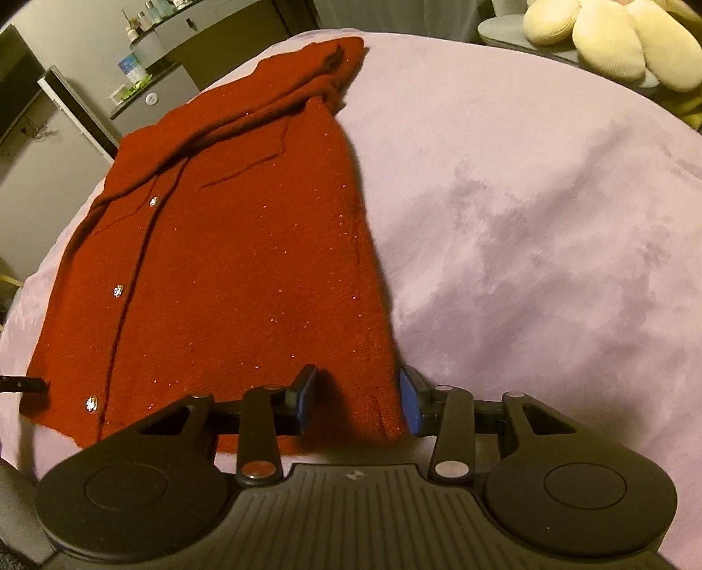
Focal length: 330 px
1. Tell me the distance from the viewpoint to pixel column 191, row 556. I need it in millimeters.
About 32 mm.
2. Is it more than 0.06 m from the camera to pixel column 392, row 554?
No.
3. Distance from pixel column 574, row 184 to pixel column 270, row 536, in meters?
About 0.211 m.
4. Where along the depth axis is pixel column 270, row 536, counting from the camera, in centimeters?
About 4.0 cm.
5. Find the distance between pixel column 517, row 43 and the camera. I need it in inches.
About 19.0 in.
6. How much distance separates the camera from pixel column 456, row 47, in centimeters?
About 30.7 cm.
